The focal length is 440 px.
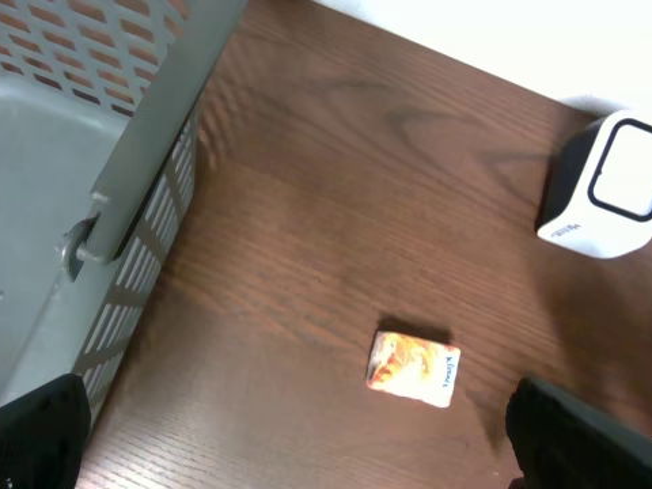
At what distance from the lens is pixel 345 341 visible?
42.4 centimetres

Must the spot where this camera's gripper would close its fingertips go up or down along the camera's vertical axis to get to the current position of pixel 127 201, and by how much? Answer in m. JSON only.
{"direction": "up", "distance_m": 0.048}

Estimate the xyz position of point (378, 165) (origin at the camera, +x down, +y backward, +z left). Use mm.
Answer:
(-83, -467, -54)

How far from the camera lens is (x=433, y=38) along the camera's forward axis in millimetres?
493

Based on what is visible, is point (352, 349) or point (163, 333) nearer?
point (163, 333)

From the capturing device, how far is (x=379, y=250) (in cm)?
44.8

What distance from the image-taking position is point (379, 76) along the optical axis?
48.9 cm

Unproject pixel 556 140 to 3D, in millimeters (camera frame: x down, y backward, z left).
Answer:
(-117, -511, -258)

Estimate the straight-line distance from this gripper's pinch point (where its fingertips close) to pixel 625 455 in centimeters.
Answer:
5.8

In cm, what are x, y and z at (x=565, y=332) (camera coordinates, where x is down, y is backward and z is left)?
(9.0, -46.6, -24.4)

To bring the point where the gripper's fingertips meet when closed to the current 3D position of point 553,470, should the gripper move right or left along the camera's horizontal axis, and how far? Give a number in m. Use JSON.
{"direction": "right", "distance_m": 0.050}

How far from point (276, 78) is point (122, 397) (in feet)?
1.146

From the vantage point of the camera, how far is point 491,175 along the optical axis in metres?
0.488

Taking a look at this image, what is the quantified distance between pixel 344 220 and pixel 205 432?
0.237 meters

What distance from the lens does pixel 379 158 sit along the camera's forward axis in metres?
0.469

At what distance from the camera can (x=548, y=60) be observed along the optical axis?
0.470 meters

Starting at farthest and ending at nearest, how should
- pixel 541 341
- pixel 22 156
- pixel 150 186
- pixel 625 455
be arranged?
pixel 541 341 > pixel 22 156 > pixel 150 186 > pixel 625 455

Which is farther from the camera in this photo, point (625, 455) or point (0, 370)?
point (0, 370)

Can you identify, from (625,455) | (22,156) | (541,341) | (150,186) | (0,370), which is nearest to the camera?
(625,455)

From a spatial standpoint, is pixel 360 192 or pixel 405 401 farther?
pixel 360 192

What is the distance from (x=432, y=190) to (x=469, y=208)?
4.3cm

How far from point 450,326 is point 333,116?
0.247m

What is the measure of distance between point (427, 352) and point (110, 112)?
36.0 centimetres

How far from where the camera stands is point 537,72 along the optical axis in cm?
49.3

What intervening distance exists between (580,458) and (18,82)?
48.5 centimetres

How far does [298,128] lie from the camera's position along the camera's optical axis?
46.0 centimetres

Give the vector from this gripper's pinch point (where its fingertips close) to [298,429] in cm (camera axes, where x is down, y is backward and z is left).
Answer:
(13.5, -30.5, 1.8)
